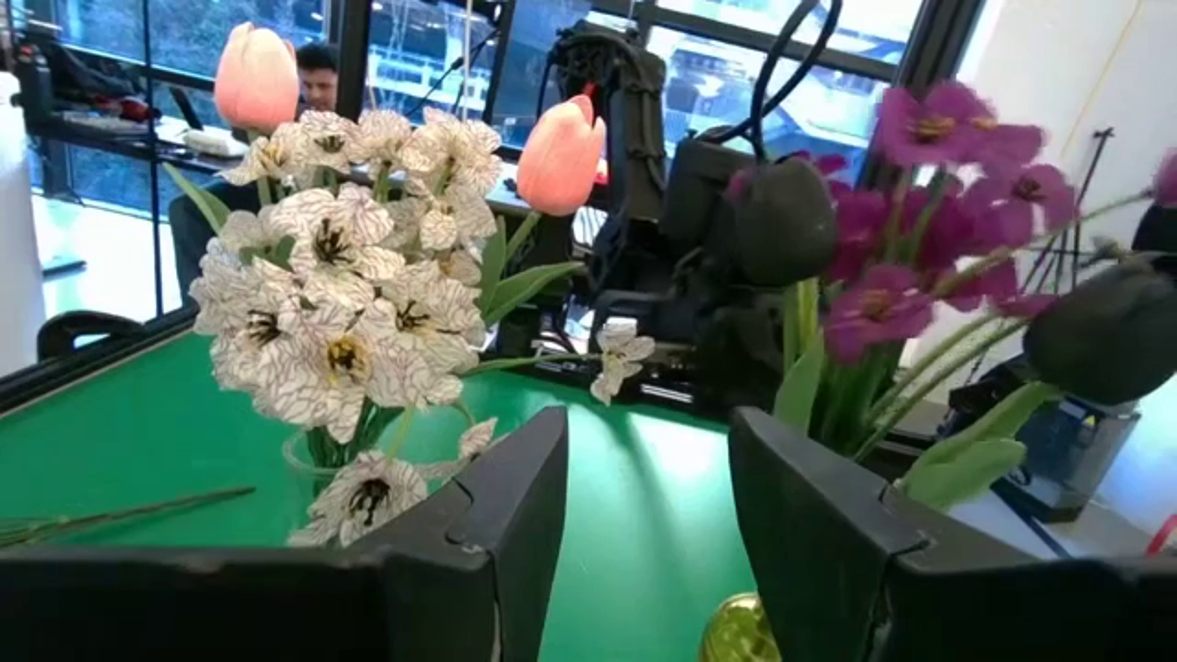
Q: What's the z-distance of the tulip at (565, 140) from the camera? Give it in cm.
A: It's 24.7 cm away.
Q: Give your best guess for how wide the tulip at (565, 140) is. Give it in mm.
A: Best guess: 30 mm.
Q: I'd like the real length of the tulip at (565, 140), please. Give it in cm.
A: Around 4.9 cm long.
